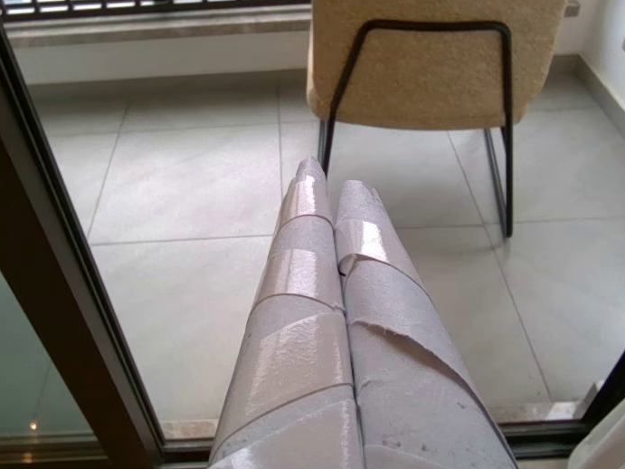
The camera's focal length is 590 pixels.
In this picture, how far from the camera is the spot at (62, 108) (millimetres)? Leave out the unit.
2218
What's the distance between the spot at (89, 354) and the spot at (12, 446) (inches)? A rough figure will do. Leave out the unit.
17
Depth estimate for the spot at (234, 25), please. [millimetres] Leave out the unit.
2161
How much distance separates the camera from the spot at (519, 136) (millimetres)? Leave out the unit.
2095
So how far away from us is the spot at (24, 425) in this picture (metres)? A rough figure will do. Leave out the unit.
1.06
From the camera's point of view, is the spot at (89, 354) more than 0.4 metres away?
yes
